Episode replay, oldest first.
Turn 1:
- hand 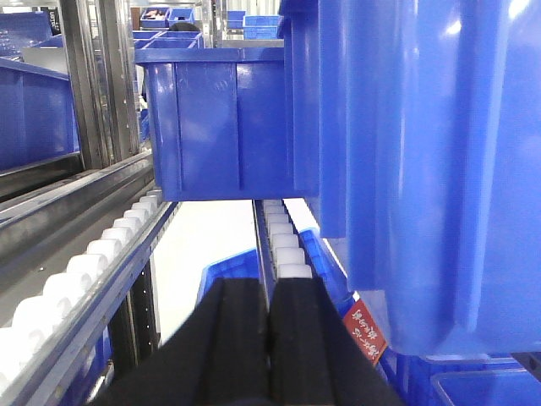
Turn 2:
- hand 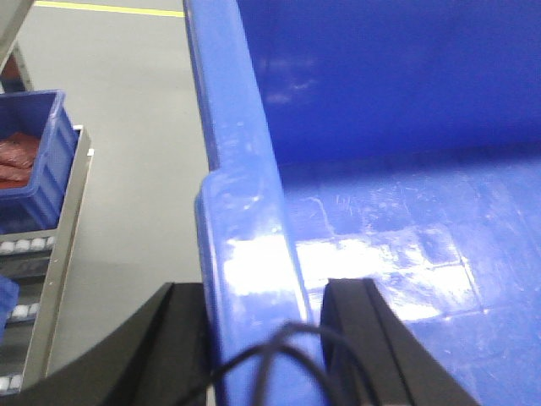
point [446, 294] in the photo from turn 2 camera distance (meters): 0.293
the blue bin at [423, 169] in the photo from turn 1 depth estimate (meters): 0.165
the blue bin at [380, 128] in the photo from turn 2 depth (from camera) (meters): 0.318
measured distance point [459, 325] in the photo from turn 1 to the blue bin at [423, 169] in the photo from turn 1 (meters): 0.068
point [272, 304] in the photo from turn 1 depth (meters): 0.097
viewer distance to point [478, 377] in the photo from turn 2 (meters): 0.262
